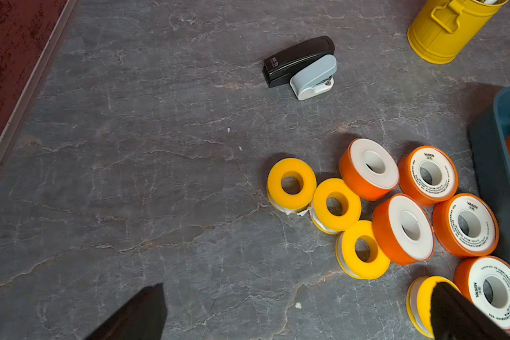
Would a person facing the camera need to reach to their right to get the sealing tape roll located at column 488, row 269?

No

In a list sorted by decreasing x-coordinate, would an object exactly at the image centre come before or after the sealing tape roll?

After

